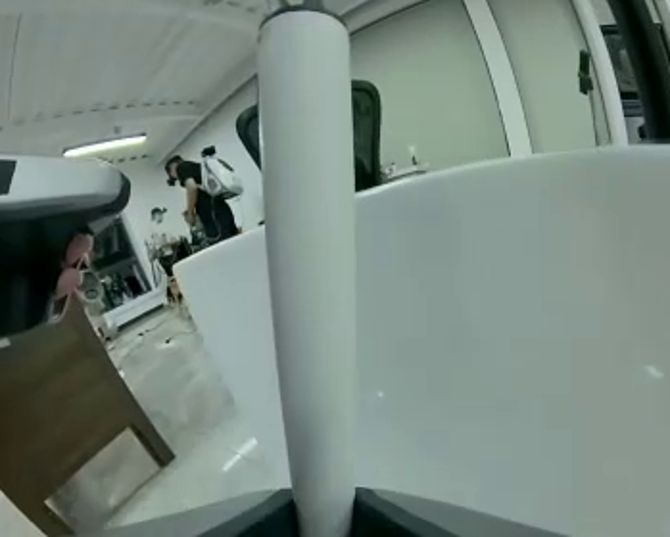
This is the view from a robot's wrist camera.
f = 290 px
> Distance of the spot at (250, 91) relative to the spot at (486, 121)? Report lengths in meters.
around 2.844 meters
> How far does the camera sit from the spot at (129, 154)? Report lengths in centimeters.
around 433.3 centimeters
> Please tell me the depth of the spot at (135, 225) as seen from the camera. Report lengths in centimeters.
around 451.0 centimeters
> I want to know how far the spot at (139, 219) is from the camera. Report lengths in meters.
around 4.569 meters
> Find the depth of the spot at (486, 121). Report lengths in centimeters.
around 267.1 centimeters
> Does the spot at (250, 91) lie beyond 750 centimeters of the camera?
no
